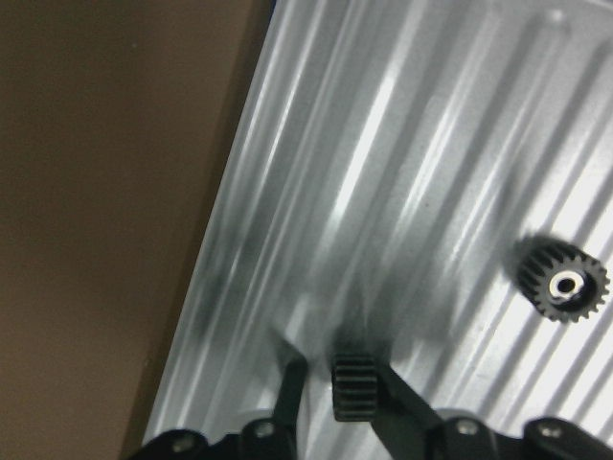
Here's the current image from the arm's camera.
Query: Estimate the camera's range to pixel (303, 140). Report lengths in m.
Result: 0.133
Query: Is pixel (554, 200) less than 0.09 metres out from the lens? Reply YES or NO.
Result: NO
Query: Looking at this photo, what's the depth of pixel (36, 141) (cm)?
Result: 14.0
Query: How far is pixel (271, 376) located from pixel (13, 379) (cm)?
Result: 9.7
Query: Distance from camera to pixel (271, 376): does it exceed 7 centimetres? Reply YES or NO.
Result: YES
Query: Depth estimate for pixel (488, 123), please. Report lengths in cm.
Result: 12.9
